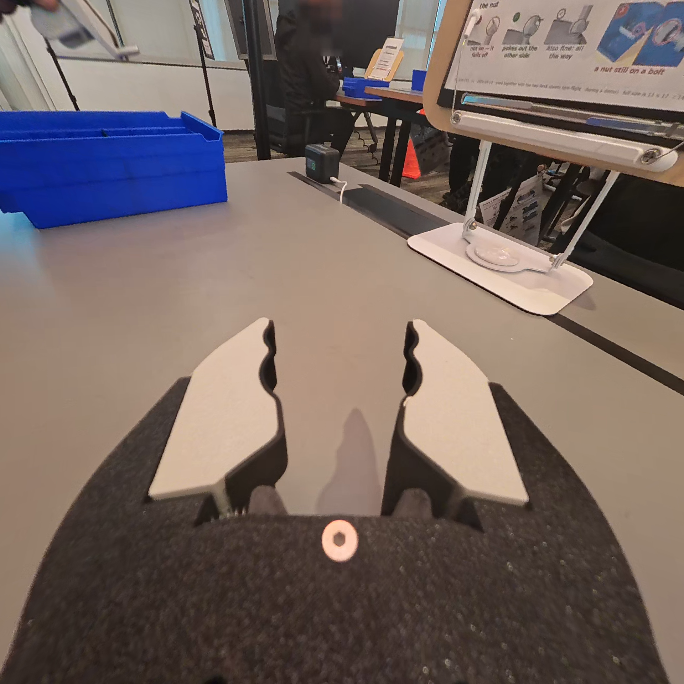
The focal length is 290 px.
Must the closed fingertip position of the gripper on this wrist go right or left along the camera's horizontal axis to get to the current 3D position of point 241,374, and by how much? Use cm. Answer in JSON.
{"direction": "left", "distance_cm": 3.2}

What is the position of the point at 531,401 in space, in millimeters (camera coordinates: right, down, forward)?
(161, 50, 244)

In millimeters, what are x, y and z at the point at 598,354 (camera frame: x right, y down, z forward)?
(261, 13, 292)

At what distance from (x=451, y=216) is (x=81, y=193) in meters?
0.583

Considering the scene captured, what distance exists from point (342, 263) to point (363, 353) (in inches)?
6.61

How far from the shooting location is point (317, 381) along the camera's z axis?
243 mm

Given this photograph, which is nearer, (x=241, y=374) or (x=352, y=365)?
(x=241, y=374)

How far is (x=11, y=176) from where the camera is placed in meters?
0.342

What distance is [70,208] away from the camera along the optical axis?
39.6 centimetres

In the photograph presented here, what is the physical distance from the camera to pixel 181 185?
0.455 metres

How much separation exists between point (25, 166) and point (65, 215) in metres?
0.064

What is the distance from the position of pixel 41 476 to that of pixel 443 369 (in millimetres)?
243

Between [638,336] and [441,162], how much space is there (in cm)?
286.6

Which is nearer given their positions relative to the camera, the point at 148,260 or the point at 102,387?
the point at 102,387

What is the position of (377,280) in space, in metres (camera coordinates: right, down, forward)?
(0.045, -0.078, 0.364)

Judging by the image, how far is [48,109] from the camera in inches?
129.46

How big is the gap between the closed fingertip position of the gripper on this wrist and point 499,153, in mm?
2489

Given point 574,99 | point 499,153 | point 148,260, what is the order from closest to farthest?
1. point 574,99
2. point 148,260
3. point 499,153

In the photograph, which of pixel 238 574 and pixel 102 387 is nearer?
pixel 238 574

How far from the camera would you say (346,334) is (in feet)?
0.944

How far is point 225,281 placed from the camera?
0.338m

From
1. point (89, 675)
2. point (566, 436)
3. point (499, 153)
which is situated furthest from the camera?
point (499, 153)

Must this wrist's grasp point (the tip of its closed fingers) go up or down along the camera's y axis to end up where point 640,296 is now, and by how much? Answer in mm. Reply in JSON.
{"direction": "up", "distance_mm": 51}

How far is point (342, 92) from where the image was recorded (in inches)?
88.00

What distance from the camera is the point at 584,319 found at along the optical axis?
334 millimetres

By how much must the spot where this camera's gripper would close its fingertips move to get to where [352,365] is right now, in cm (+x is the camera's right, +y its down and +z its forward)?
(1.0, 3.0, 11.5)

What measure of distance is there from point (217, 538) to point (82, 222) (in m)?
0.549
